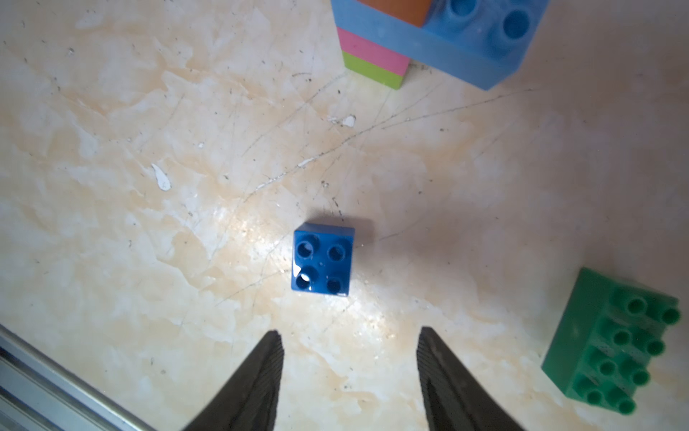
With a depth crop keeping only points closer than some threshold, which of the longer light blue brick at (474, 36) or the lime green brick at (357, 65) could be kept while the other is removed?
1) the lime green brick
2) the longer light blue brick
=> 2)
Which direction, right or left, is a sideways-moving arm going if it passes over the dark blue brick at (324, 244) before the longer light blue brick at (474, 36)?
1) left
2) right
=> 2)
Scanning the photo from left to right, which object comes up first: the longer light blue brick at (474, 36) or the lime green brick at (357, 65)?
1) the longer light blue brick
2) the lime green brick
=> 2)
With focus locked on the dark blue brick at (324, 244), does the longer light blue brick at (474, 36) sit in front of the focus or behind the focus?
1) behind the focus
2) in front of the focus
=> 2)
